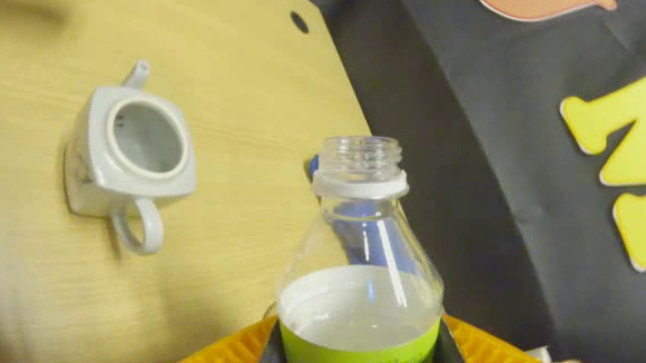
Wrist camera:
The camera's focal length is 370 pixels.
distance from camera to the spot at x=509, y=52 (inches)? -> Approx. 22.7 in.
From the viewpoint of this shot, is the spot at x=555, y=95 under 8.6 in away? -> No.
distance from camera to the spot at x=419, y=153 (inches)? -> Approx. 25.5 in.
camera distance: the spot at x=634, y=66 less than the spot at x=368, y=87? -> Yes.
how far away is the spot at x=430, y=70 from the camera in this shot
(Unit: inches) -> Approx. 25.9 in.
Distance from the spot at x=555, y=95 to the spot at x=419, y=153 (inches)? -> Approx. 11.3 in.
